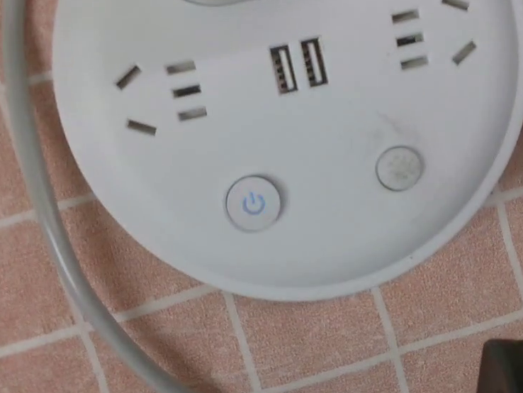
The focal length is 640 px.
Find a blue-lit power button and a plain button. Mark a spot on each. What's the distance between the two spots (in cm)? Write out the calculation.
Blue-lit power button: pixel (253, 203), depth ≈ 17.8 cm
Plain button: pixel (400, 169), depth ≈ 18.1 cm
Gap across the image ≈ 4.3 cm
Depth gap = 18.1 - 17.8 = 0.3 cm
Straight-line distance = sqrt(gap across the image^2 + depth gap^2) = sqrt(4.3^2 + 0.3^2) = 4.3 cm
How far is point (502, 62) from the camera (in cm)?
18.4
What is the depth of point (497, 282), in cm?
21.9
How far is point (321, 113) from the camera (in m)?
0.18
